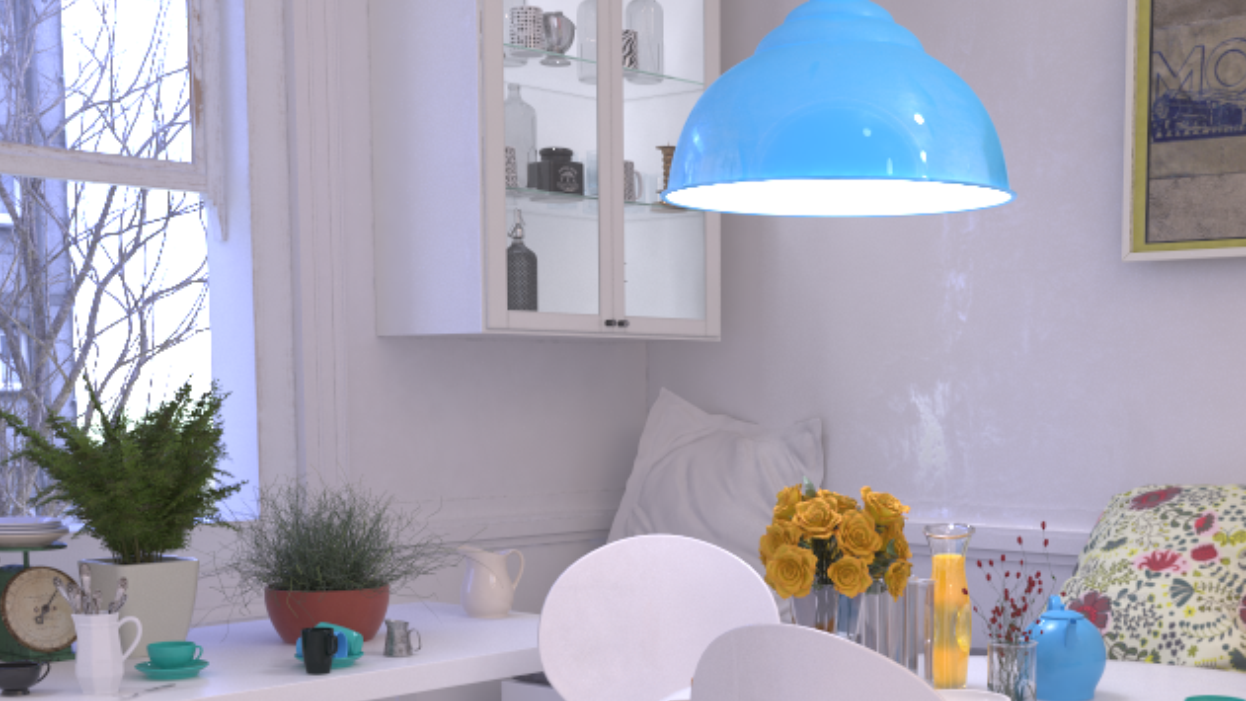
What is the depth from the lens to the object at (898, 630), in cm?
274.8
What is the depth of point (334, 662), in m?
3.10
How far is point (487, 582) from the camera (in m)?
3.74
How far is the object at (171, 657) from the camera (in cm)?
299.4
